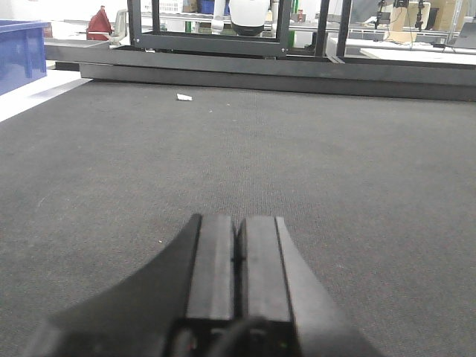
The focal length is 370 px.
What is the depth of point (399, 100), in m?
0.927
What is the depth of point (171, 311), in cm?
6.8
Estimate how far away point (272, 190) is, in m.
0.454
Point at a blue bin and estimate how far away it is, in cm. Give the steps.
Pixel: (22, 42)
Edge pixels: (24, 21), (24, 84)
Size in the image = 84 - 21 = 63 px
Actual size ≈ 14.8 cm
Distance = focal length × actual size / size in the image = 370 × 14.8 / 63 = 86.9 cm
